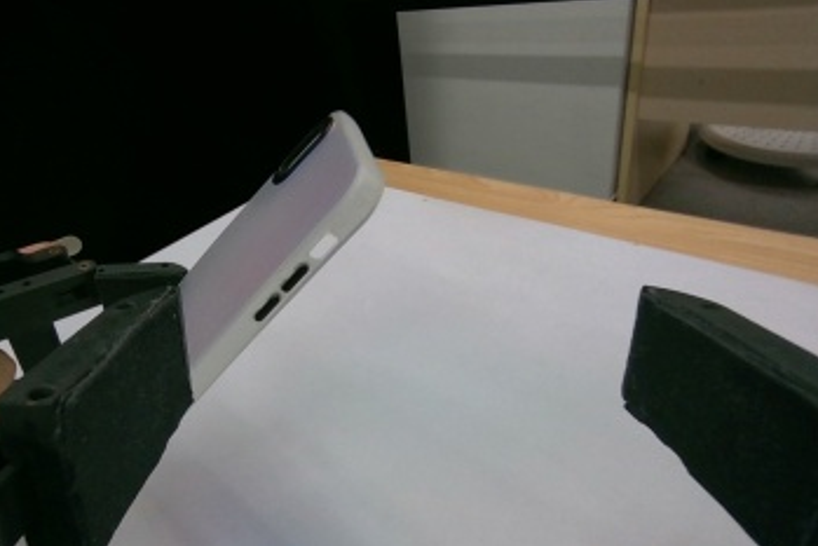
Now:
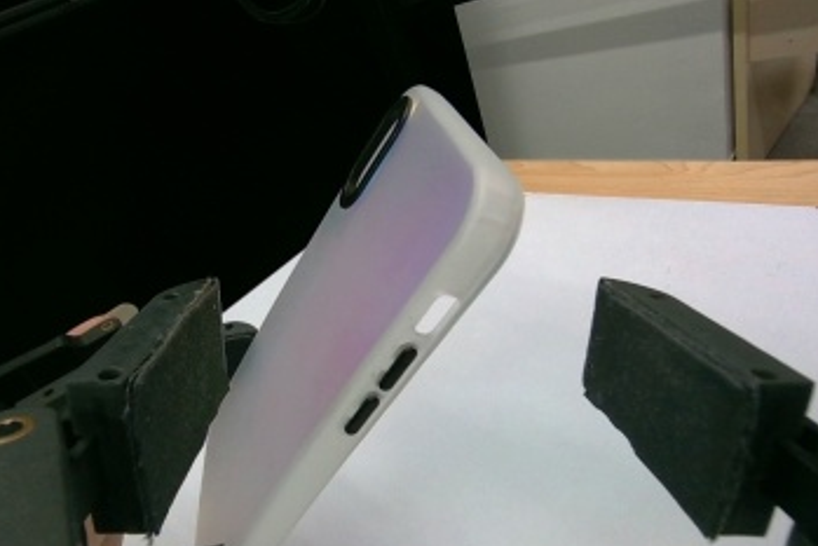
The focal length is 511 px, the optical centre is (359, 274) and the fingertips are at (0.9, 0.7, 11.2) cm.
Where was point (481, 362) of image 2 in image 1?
[365, 332]
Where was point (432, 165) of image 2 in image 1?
[335, 162]
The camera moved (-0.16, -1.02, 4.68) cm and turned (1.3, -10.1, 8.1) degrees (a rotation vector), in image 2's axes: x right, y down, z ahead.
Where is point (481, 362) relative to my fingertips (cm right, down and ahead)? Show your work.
In image 1: (365, 332)
Lens distortion: small
Corrected for the turn = (365, 332) rotated by (-1.3, 10.1, -8.1) degrees = (465, 337)
Shift in y = 337 − 362 = -25 px
Pixels from centre = 337 − 274 = 63 px
Depth = (focal length × move down − pixels from centre × move ahead) ÷ shift = (511 × (-1.02) − 63 × 4.68) ÷ (-25) = (-521.22 − 294.84) ÷ (-25) = -816.06 ÷ (-25) = 32.6 cm
Right of the camera = (x − centre x) × depth ÷ focal length = (481 − 359) × 32.6 ÷ 511 = 7.8 cm
Down from the camera = (y − centre y) × depth ÷ focal length = (362 − 274) × 32.6 ÷ 511 = 5.6 cm
Offset = (right, down, depth) − fingertips = (7.8, 5.6, 32.6) − (0.9, 0.7, 11.2) = (6.9, 4.9, 21.4) cm
Between the fingers? no
